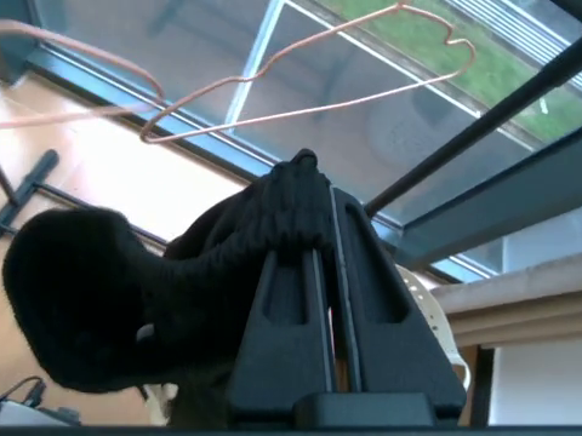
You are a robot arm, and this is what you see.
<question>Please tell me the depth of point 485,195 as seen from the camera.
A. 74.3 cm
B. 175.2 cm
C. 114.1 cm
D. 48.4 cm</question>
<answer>C</answer>
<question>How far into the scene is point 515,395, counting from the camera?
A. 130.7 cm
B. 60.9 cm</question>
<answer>A</answer>
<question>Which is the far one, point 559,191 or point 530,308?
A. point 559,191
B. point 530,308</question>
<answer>B</answer>
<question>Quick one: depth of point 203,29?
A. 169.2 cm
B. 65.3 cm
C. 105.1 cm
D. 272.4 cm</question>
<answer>C</answer>
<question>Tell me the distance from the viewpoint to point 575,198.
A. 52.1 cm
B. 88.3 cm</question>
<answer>B</answer>
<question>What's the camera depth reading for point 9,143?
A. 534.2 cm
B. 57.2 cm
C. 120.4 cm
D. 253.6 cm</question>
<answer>C</answer>
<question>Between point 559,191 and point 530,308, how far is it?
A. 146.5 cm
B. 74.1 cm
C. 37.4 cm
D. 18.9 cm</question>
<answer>C</answer>
